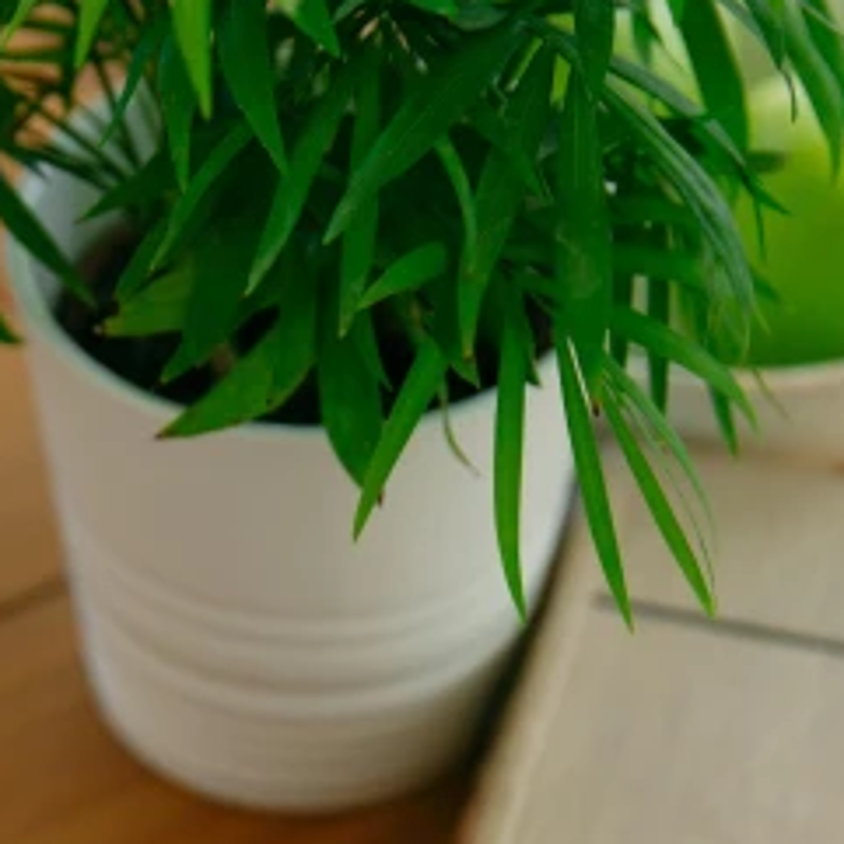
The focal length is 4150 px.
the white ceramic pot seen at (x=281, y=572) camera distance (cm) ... 65
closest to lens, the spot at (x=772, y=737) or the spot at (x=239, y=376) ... spot at (x=239, y=376)
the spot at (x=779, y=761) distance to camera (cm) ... 68
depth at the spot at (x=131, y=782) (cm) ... 73
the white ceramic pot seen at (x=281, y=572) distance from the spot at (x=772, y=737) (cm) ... 9
